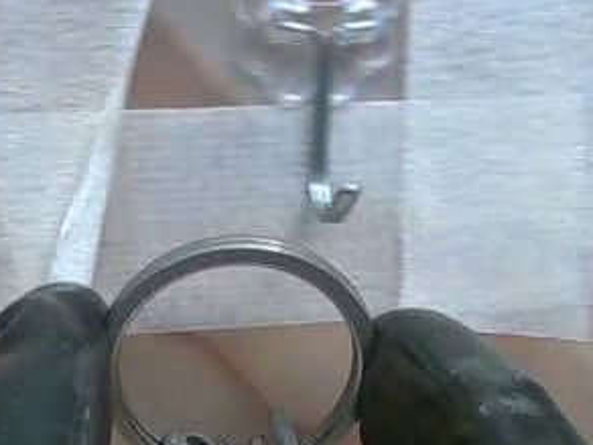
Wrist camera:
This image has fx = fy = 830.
Please give distance of the point at (234, 309) from the point at (80, 441).
(1) 11.4 cm (2) 5.8 cm
2
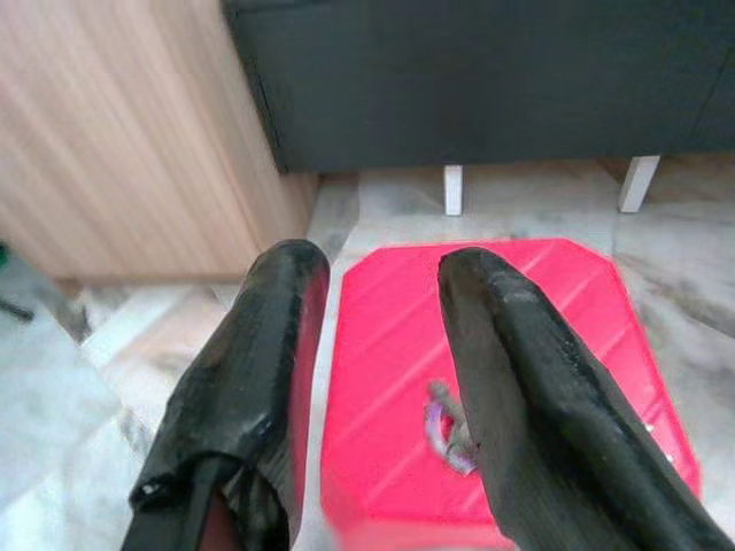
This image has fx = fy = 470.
Please give distance of the point at (719, 245) from the point at (471, 455).
(1) 94.4 cm (2) 43.8 cm
1
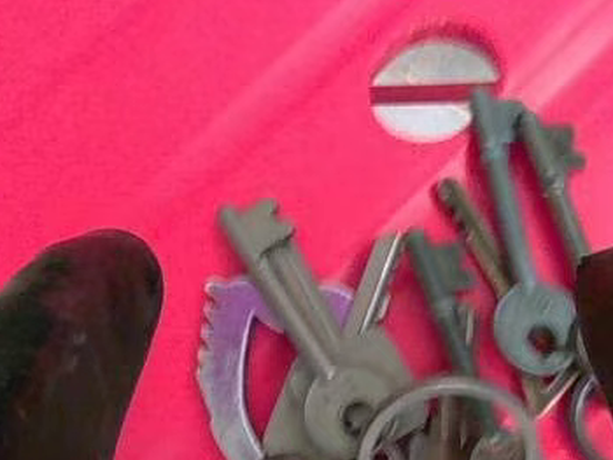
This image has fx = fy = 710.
Please give distance of the point at (489, 2) from the point at (533, 324).
(1) 2.0 cm (2) 3.9 cm (3) 7.7 cm
3
